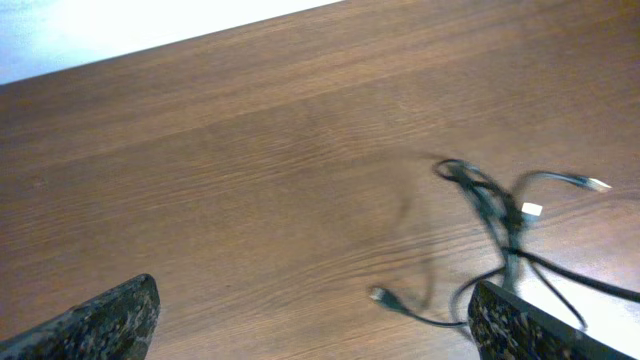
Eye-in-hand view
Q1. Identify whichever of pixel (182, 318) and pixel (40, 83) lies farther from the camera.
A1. pixel (40, 83)

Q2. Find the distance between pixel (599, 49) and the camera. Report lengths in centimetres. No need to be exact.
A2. 50

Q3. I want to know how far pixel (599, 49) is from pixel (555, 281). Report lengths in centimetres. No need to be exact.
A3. 37

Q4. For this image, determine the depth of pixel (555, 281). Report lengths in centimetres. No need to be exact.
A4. 43

